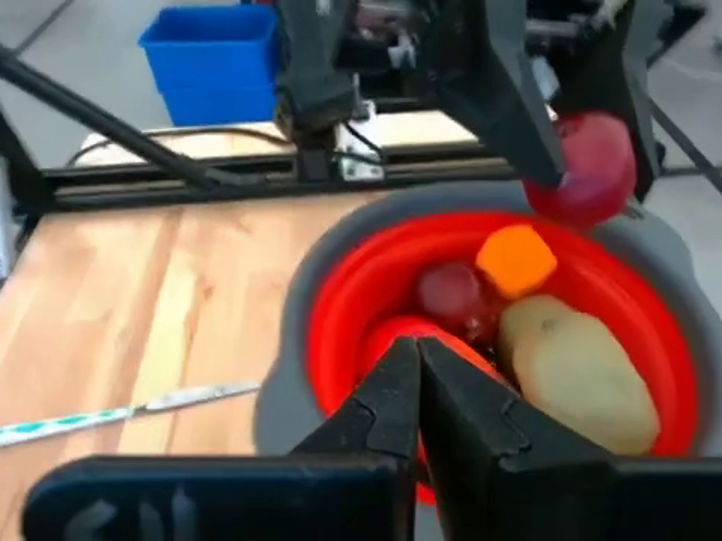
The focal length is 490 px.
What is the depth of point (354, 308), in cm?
26.9
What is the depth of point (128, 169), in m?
0.645
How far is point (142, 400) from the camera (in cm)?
43.9
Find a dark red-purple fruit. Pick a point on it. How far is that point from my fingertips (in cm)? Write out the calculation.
Where the fingertips would meet: at (412, 355), depth ≈ 10.9 cm
Dark red-purple fruit: at (590, 163), depth ≈ 18.3 cm
Forward = object depth − fingertip depth = 18.3 − 10.9 = 7.4 cm
Right of the fingertips ≈ 7.5 cm
Down from the fingertips ≈ -6.0 cm
Distance = √(forward² + right² + down²) = √(7.4² + 7.5² + (-6.0)²) = 12.1 cm
